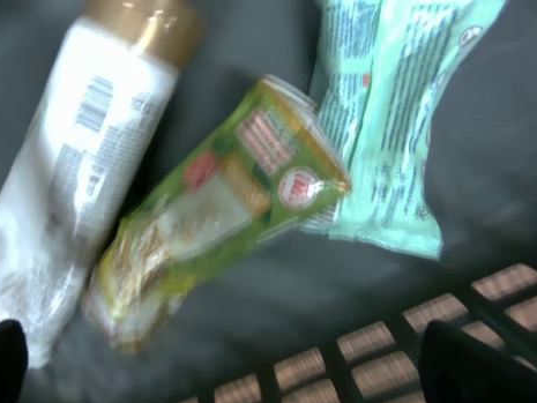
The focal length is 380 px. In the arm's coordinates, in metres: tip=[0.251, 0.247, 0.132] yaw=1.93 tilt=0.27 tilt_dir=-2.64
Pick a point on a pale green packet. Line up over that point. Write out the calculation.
Pale green packet: pixel (431, 30)
Spot straight below the gripper: (219, 266)
Gap right in the image ≈ 0.085 m
Gap up in the image ≈ 0.094 m
Image right, in the arm's axes = (cos(yaw), sin(yaw)) = (cos(1.93), sin(1.93)) = (-0.352, 0.936)
Image up, in the arm's axes = (-sin(yaw), cos(yaw)) = (-0.936, -0.352)
Move = gap right * image right + gap up * image up = 0.085 * (-0.352, 0.936) + 0.094 * (-0.936, -0.352) = (-0.118, 0.046) m
Goal = tip + move = (0.251, 0.247) + (-0.118, 0.046) = (0.133, 0.293) m
Distance to move = sqrt((-0.118)^2 + 0.046^2) = 0.127 m
Lined up to begin with (within 0.02 m)? 0.127 >= 0.02, so no
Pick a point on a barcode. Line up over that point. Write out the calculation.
Barcode: pixel (97, 96)
Spot straight below the gripper: (219, 266)
Gap right in the image ≈ -0.050 m
Gap up in the image ≈ 0.067 m
Image right, in the arm's axes = (cos(yaw), sin(yaw)) = (cos(1.93), sin(1.93)) = (-0.352, 0.936)
Image up, in the arm's axes = (-sin(yaw), cos(yaw)) = (-0.936, -0.352)
Move = gap right * image right + gap up * image up = -0.050 * (-0.352, 0.936) + 0.067 * (-0.936, -0.352) = (-0.045, -0.070) m
Goal = tip + move = (0.251, 0.247) + (-0.045, -0.070) = (0.206, 0.177) m
Distance to move = sqrt((-0.045)^2 + (-0.070)^2) = 0.083 m
Lined up to begin with (within 0.02 m)? 0.083 >= 0.02, so no
